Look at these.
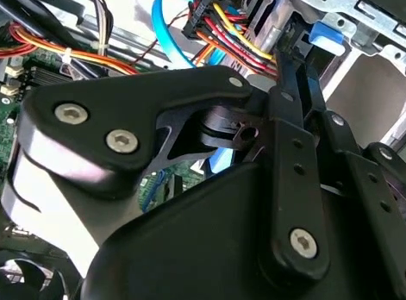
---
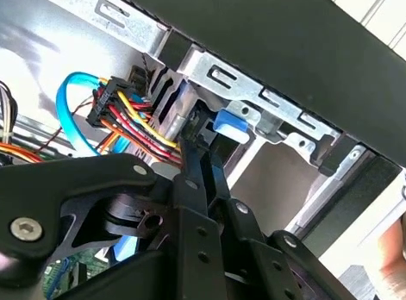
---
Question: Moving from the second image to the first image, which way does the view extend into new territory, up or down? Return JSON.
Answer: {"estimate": "down"}

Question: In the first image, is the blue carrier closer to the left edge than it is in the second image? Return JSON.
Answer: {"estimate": "no"}

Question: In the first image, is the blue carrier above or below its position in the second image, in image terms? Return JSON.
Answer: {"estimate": "above"}

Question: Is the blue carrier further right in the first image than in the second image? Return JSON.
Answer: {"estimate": "yes"}

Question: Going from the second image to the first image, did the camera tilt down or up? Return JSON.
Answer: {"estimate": "down"}

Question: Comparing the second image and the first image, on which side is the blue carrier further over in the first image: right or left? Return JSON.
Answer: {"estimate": "right"}

